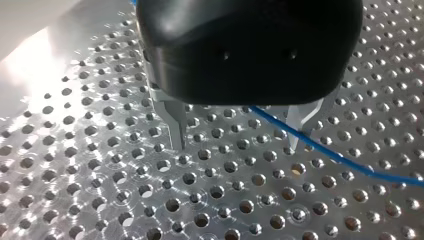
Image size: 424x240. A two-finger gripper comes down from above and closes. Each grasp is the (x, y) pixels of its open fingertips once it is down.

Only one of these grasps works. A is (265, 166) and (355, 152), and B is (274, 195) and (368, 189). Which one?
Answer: A

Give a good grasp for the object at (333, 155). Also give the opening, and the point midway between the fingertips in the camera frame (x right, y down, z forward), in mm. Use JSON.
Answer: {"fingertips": [[279, 157], [352, 154]], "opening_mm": 47, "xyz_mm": [64, 17, 195]}

